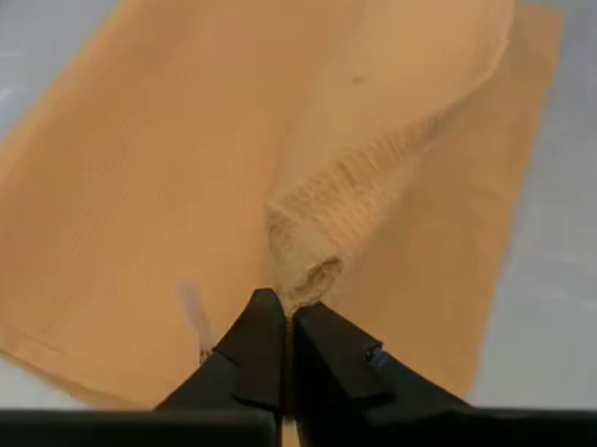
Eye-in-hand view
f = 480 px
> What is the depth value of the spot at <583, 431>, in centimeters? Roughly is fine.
4 centimeters
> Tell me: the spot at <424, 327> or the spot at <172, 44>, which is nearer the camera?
the spot at <424, 327>
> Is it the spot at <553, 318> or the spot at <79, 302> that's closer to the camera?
the spot at <79, 302>
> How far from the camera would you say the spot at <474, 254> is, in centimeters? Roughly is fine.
37 centimeters
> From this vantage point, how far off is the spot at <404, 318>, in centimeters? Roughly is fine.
33 centimeters
